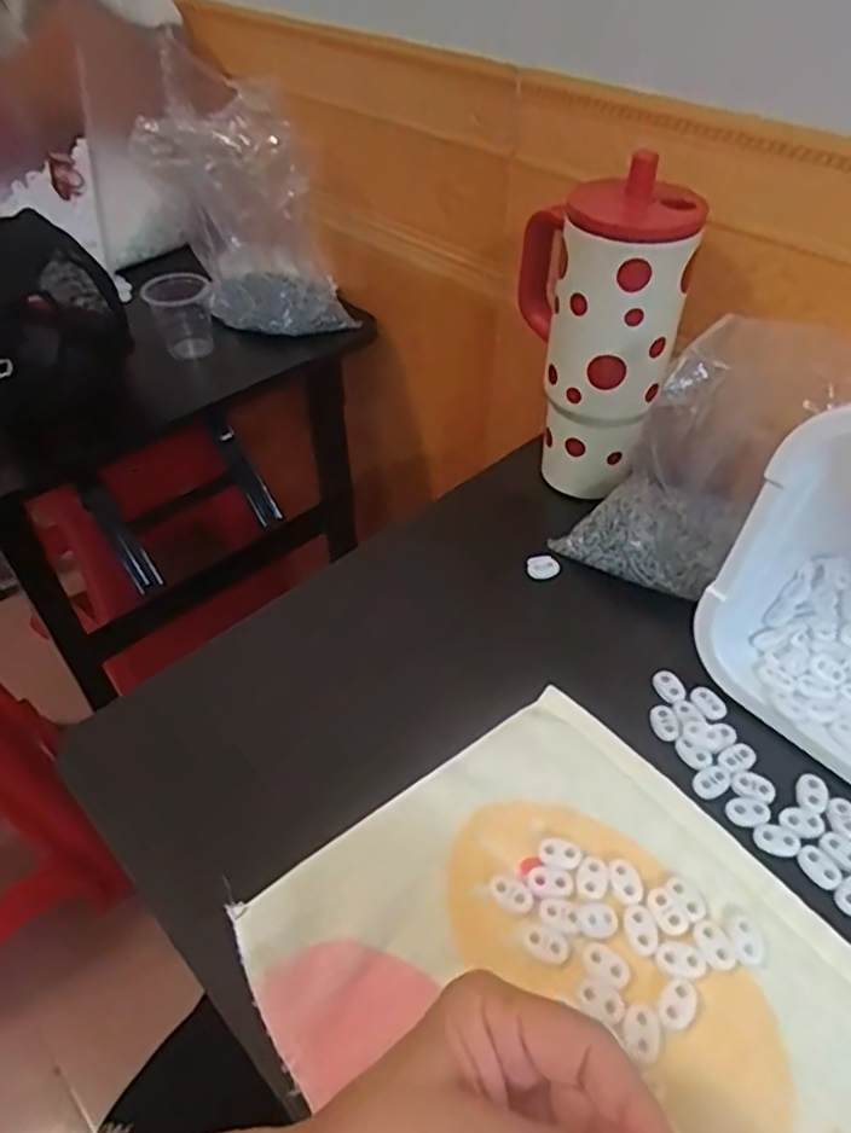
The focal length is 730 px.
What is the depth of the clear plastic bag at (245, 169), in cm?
73.3
